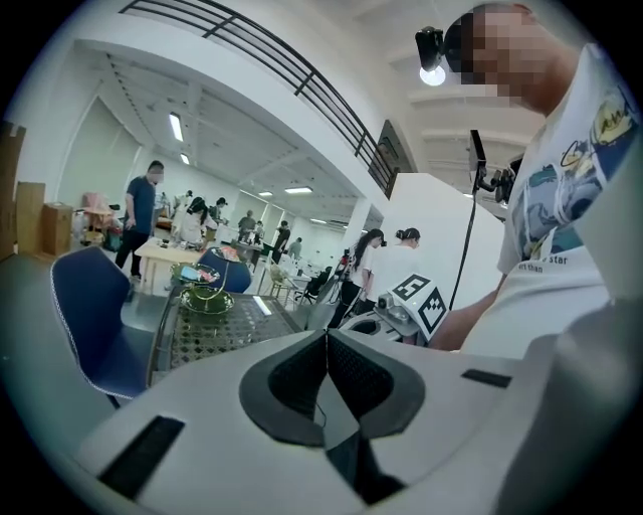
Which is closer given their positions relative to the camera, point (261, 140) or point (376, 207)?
point (261, 140)

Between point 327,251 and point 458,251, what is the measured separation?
4008mm

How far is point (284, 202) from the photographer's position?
4856 mm

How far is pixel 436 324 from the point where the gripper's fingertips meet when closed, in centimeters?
18.2

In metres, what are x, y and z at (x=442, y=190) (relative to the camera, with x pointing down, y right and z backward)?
(-1.461, 2.662, -2.739)

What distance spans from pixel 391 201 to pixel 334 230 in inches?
94.99

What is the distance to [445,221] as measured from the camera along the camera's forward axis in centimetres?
262.8

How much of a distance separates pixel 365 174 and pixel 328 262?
340.5 cm

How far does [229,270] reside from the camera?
1.037m

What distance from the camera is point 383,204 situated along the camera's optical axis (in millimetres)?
3447

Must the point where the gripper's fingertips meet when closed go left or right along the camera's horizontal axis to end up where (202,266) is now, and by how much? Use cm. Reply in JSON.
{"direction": "left", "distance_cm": 56.5}

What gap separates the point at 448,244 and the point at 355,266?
2.171 meters

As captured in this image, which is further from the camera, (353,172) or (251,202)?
(251,202)

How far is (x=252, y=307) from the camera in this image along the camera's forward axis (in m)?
0.793

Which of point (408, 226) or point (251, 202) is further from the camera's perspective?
point (251, 202)

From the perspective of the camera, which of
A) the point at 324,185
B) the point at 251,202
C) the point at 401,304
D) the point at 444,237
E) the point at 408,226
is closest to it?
the point at 401,304

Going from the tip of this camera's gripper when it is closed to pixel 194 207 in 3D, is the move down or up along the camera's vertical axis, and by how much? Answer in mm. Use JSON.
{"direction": "up", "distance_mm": 686}

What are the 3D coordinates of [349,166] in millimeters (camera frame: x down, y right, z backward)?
(-1539, 440, -2381)

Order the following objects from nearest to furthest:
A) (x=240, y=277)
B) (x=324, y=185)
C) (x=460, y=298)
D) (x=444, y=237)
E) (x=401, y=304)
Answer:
(x=401, y=304), (x=240, y=277), (x=460, y=298), (x=444, y=237), (x=324, y=185)

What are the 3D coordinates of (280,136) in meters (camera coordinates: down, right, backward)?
(-2.000, -0.714, -2.110)

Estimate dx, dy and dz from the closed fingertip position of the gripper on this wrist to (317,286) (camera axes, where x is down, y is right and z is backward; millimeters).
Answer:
(632, -133, -3268)

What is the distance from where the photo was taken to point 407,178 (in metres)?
3.370

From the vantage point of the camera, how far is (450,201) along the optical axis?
8.533 feet

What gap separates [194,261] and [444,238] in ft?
13.468

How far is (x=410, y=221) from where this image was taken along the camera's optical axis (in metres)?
3.139

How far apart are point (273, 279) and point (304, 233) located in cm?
369.8

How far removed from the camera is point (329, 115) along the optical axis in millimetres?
2023
